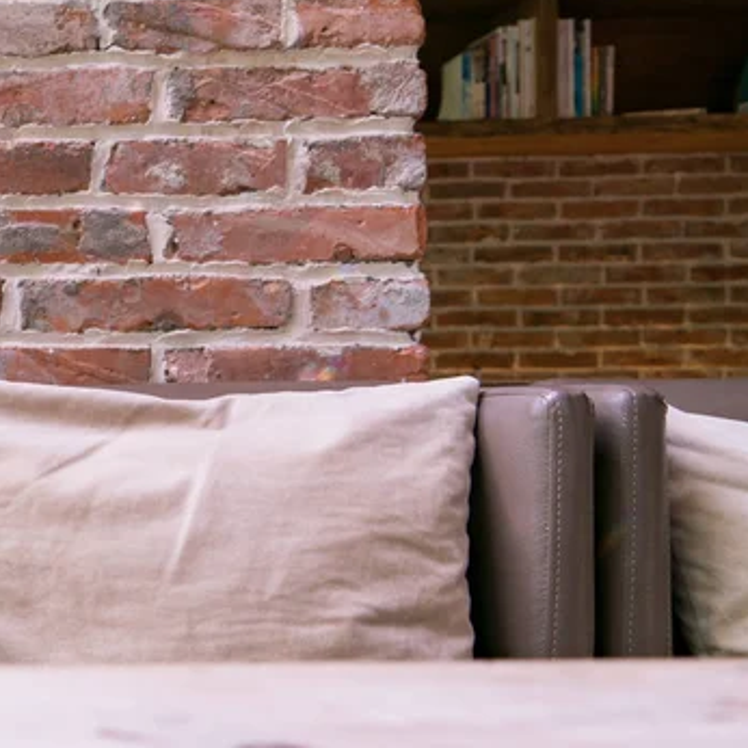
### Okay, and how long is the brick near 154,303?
0.25 m

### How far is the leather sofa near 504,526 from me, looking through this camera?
1.52 m

